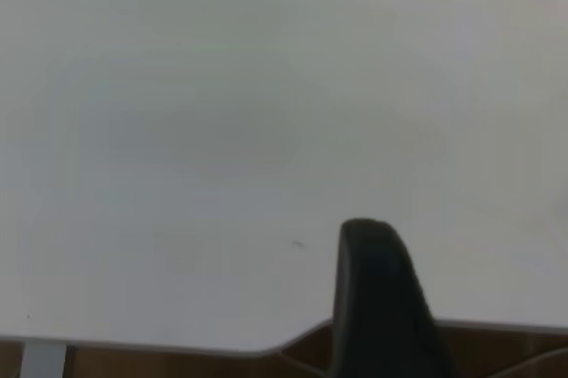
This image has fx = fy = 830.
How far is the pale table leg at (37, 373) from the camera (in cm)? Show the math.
True span ≈ 5.9 cm
Edge pixels: (21, 371), (61, 377)
Span in the image = √((61 - 21)² + (377 - 371)²) = 40 px
Distance from the camera = focal length · true span / span in the image = 830 · 5.9 / 40 = 122.4 cm
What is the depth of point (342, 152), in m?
0.487
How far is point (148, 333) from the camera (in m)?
0.442
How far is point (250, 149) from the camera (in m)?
0.489
